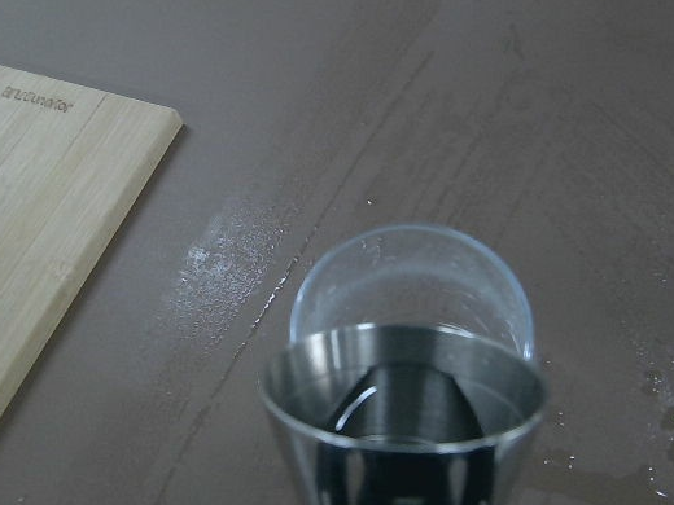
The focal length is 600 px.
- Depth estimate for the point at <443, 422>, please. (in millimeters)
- 207 millimeters.
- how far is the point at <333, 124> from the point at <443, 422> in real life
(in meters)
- 0.278 meters.
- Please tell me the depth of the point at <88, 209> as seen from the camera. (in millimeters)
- 415 millimeters.
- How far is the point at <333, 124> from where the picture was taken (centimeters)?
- 43.7 centimeters.
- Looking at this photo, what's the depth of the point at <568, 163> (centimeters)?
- 39.2 centimeters.
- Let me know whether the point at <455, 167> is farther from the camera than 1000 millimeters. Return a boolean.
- False
